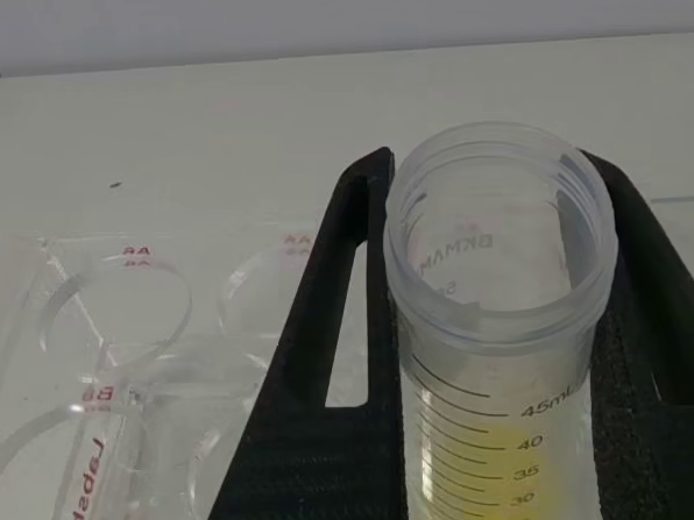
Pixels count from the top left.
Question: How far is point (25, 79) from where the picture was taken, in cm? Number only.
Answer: 36.2

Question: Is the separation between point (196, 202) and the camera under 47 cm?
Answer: yes

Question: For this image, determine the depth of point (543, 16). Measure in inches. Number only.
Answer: 12.9

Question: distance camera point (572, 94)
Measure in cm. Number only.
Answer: 31.0

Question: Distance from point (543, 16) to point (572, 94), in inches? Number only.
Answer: 1.8

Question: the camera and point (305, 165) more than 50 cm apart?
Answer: no

